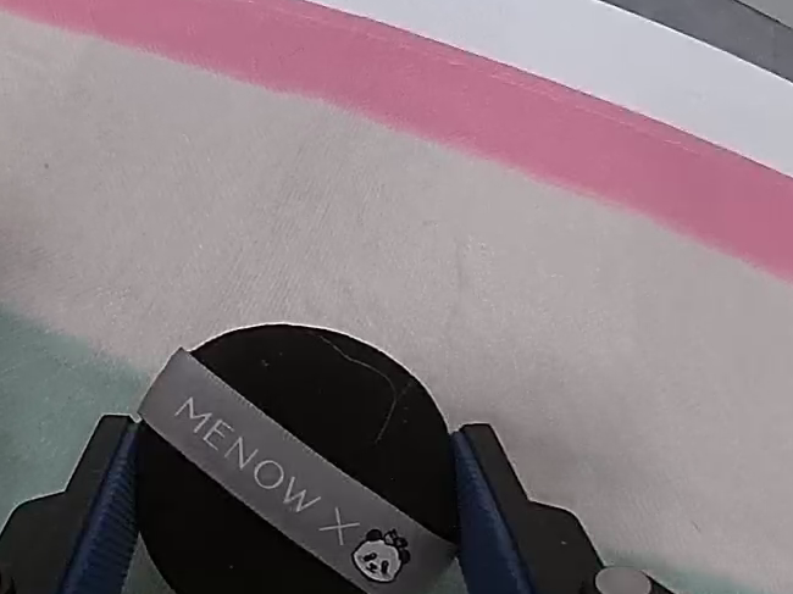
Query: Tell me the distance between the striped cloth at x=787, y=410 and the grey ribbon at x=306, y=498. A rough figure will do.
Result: Around 12 cm
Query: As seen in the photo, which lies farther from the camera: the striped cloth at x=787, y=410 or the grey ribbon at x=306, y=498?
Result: The striped cloth
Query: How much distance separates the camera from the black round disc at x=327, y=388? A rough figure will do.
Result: Around 12 cm
